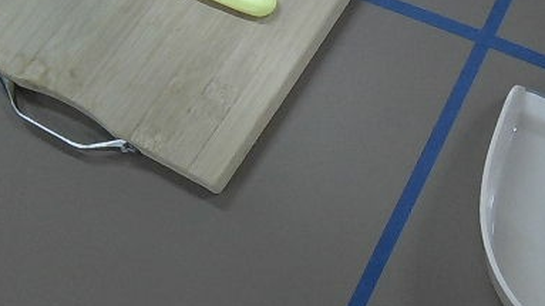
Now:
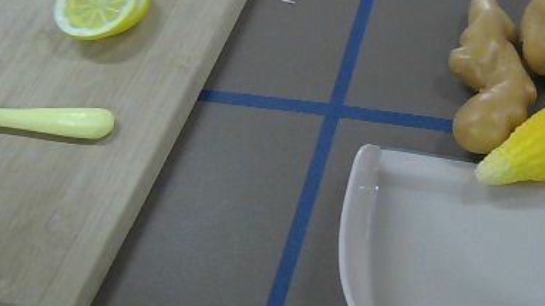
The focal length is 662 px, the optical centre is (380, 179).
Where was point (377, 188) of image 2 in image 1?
[515, 130]
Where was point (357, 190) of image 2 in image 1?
[498, 127]
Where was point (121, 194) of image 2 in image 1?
[275, 78]
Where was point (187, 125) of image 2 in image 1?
[340, 20]
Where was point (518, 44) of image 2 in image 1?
out of view
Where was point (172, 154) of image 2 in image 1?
[323, 46]
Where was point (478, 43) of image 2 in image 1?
out of view
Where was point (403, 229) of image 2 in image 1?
[532, 175]
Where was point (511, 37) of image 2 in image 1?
out of view
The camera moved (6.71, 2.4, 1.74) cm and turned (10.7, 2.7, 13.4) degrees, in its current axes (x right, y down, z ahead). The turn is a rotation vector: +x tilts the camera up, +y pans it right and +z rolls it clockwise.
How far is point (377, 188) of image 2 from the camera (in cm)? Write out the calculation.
Same point in image 1: (515, 130)
Lens distortion: small
With the camera's turn undone = (515, 130) rotated by (-10.7, -2.7, -13.4) degrees = (482, 227)
Parallax in x = 482 - 377 = 105 px
Pixels from centre = 482 - 380 = 102 px
Depth = (focal length · move right - pixels from centre · move ahead) / parallax = (662 · 6.71 - 102 · 1.74) / 105 = (4442.02 - 177.48) / 105 = 4264.54 / 105 = 40.6 cm
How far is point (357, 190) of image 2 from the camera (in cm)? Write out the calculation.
Same point in image 1: (498, 127)
Lens distortion: small
With the camera's turn undone = (498, 127) rotated by (-10.7, -2.7, -13.4) degrees = (465, 228)
Parallax in x = 465 - 357 = 108 px
Pixels from centre = 465 - 380 = 85 px
Depth = (focal length · move right - pixels from centre · move ahead) / parallax = (662 · 6.71 - 85 · 1.74) / 108 = (4442.02 - 147.9) / 108 = 4294.12 / 108 = 39.8 cm
